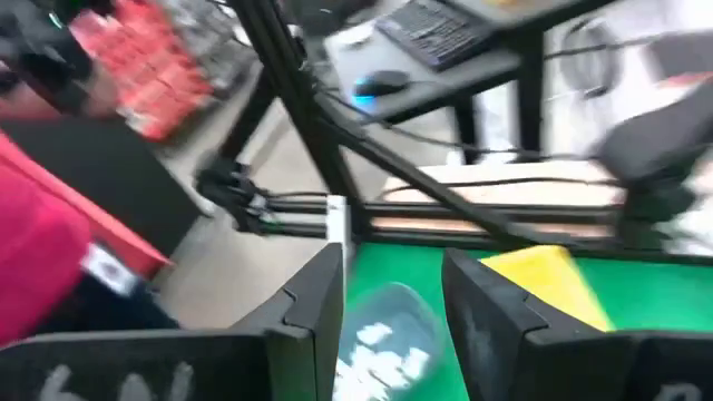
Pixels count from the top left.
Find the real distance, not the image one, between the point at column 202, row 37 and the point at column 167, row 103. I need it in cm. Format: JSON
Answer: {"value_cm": 70.0}
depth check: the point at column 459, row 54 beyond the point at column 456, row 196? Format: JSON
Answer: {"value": true}
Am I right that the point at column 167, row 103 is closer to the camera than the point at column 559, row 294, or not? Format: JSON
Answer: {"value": false}
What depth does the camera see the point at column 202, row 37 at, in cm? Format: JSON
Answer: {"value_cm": 309.5}
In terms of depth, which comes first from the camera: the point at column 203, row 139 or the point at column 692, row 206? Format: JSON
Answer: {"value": "point at column 692, row 206"}
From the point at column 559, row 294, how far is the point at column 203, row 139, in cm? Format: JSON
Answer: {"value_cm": 293.5}
